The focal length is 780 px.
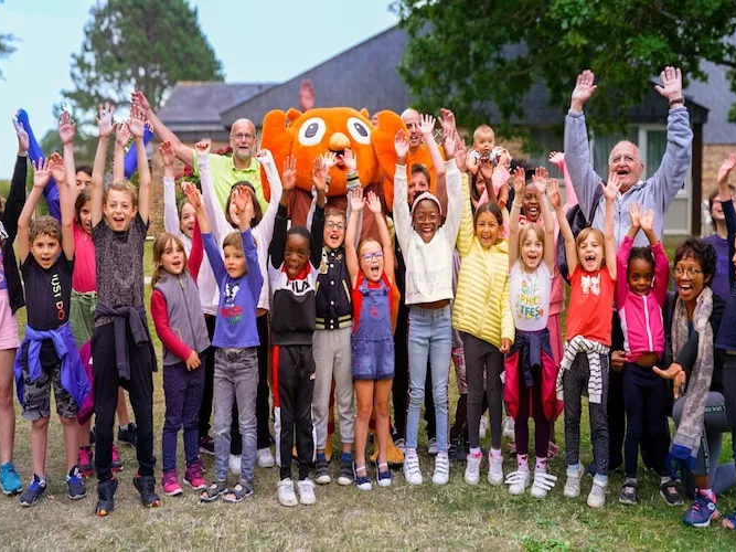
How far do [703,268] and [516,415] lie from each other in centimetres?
145

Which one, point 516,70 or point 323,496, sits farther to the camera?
point 516,70

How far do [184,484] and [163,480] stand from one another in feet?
0.59

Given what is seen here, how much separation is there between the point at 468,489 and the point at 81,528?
2.28 meters

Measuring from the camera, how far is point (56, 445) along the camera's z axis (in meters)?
5.81

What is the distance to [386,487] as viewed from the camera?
4.93 meters

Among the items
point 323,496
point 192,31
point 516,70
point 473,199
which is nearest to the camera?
point 323,496

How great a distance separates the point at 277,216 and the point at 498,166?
1.73 meters

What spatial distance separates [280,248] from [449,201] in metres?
1.16

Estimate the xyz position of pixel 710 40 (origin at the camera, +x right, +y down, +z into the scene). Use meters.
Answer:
(5.10, -3.51, 11.61)

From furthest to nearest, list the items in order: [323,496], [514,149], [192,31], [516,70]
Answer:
[192,31] > [514,149] > [516,70] > [323,496]

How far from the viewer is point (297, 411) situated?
4808 mm

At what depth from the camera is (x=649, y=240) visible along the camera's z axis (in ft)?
15.5

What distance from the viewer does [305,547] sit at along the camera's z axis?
405 centimetres

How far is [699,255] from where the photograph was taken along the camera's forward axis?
14.7ft

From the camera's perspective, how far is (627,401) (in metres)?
4.75

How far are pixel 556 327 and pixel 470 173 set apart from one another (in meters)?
1.35

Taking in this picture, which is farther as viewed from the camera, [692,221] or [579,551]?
[692,221]

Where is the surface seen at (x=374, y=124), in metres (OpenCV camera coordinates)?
(0.05, -1.11, 5.70)

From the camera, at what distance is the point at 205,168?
203 inches

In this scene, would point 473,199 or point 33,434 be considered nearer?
point 33,434

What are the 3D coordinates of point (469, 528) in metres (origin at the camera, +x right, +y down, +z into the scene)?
(0.56, 1.39, 4.30)

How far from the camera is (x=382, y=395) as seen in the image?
5.04m
